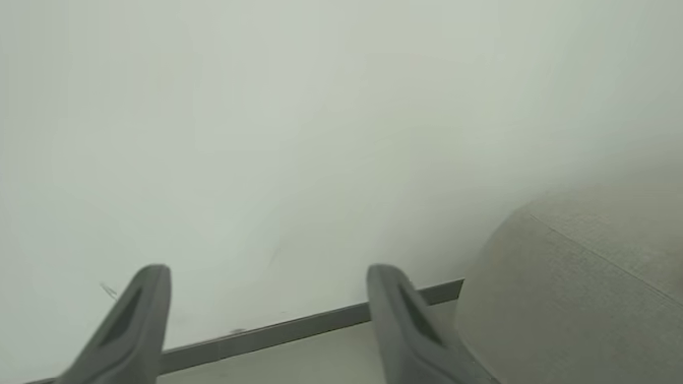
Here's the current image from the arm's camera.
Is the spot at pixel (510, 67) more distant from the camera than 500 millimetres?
yes

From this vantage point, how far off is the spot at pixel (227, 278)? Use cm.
approx. 75.2 centimetres

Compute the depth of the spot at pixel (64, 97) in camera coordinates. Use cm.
approx. 53.3 centimetres

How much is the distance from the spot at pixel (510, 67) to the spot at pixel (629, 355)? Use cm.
approx. 46.8 centimetres

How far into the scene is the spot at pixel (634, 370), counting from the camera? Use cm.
approx. 52.8 centimetres

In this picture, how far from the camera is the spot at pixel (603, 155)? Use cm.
approx. 105.5 centimetres

